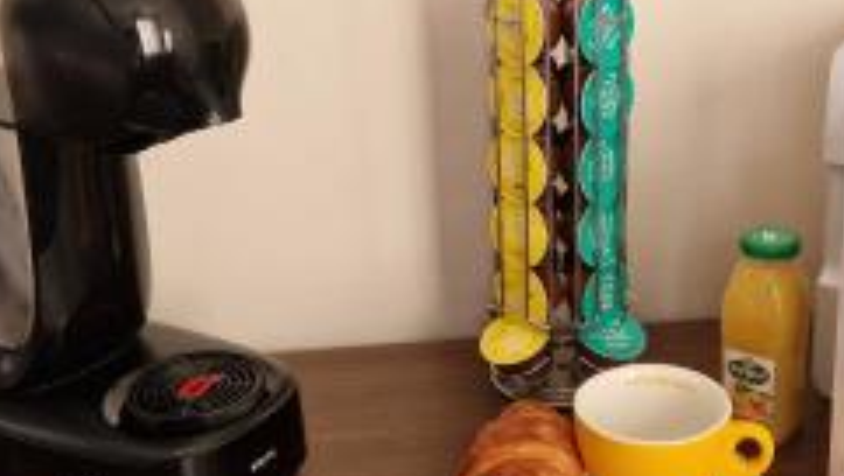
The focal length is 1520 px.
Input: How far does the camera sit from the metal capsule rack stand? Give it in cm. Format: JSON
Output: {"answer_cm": 92.4}
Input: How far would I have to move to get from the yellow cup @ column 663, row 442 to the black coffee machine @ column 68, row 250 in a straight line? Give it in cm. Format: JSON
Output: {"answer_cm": 33.3}
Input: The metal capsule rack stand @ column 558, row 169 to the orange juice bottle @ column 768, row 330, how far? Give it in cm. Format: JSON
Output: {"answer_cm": 16.0}
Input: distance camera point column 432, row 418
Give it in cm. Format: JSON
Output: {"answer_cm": 94.3}
